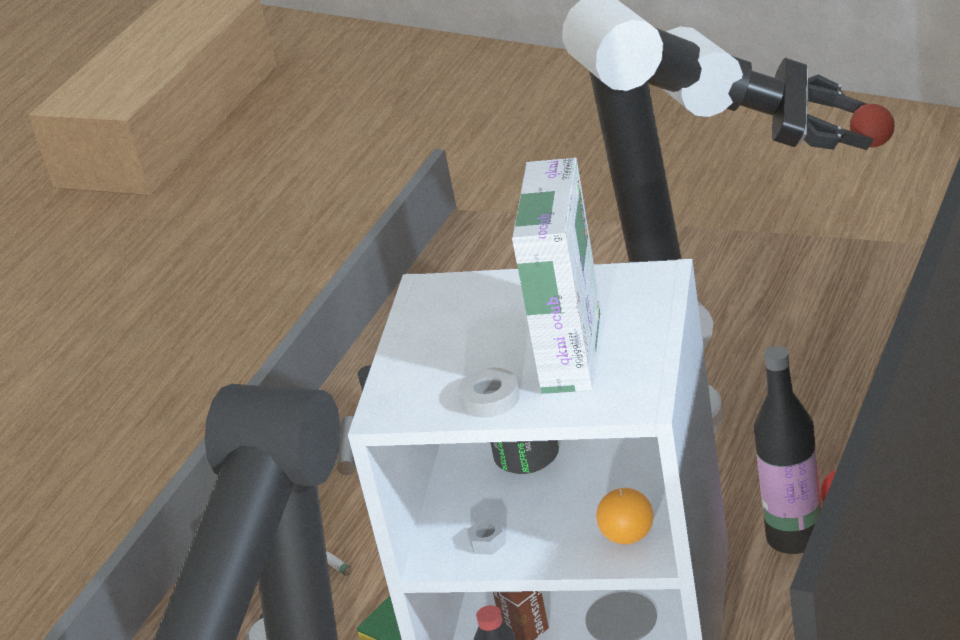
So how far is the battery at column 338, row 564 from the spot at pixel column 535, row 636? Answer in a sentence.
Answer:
The battery at column 338, row 564 and the spot at pixel column 535, row 636 are 0.34 m apart.
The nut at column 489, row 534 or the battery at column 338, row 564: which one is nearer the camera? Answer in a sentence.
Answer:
Of the battery at column 338, row 564 and the nut at column 489, row 534, the one nearer the lens is the nut.
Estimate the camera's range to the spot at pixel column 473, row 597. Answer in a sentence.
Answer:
Relative to the camera, the spot at pixel column 473, row 597 sits at a depth of 2.49 m.
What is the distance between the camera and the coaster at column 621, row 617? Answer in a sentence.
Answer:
The distance from the camera to the coaster at column 621, row 617 is 2.40 m.
